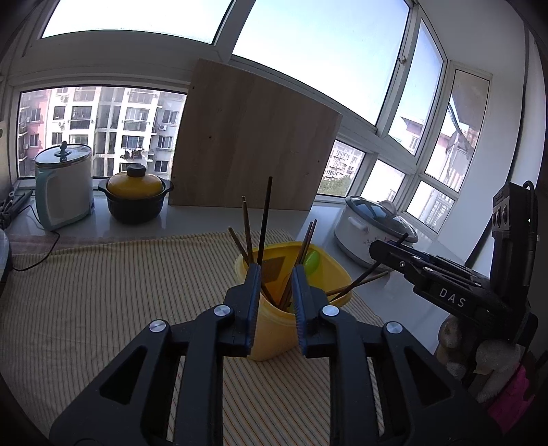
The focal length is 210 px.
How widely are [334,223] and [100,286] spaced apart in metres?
0.804

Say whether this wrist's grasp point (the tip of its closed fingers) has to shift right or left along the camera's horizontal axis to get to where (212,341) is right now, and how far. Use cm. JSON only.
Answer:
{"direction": "left", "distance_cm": 2.1}

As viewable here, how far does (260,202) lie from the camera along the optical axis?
719 mm

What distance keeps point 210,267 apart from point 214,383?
0.372 meters

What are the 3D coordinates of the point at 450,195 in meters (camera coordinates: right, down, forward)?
(1.374, -0.166, 1.226)

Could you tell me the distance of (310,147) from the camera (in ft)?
2.348

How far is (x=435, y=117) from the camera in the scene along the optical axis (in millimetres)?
1211

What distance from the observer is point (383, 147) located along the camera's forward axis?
1009 mm

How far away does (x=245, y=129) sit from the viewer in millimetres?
564

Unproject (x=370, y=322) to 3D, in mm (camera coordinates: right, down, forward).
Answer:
(209, 230, 387)

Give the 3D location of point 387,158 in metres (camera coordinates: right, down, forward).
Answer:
(0.677, -0.351, 1.103)

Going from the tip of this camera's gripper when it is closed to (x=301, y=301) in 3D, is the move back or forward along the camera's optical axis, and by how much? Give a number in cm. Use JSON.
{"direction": "back", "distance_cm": 4.6}

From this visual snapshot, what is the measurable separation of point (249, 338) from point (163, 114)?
0.646m

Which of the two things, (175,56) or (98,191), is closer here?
(175,56)

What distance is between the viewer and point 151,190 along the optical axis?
0.420 meters

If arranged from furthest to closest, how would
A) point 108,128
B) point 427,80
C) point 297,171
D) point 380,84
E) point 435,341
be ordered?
point 427,80, point 380,84, point 297,171, point 108,128, point 435,341

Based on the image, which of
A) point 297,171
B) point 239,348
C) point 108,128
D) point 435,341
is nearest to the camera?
point 239,348

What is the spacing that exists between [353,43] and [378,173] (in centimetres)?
84.0

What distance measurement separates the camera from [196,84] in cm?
43.1

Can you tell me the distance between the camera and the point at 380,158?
109.6 cm

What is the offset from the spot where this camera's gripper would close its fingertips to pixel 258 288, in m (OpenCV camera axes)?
(-0.008, 0.000, -0.032)

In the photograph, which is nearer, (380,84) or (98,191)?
(98,191)

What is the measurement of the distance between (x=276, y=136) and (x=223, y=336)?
2.075ft

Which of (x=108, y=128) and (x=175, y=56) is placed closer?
(x=175, y=56)

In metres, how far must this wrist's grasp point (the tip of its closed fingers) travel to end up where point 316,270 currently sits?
0.198

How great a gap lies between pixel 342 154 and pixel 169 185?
81.7cm

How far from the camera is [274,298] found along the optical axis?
0.342 m
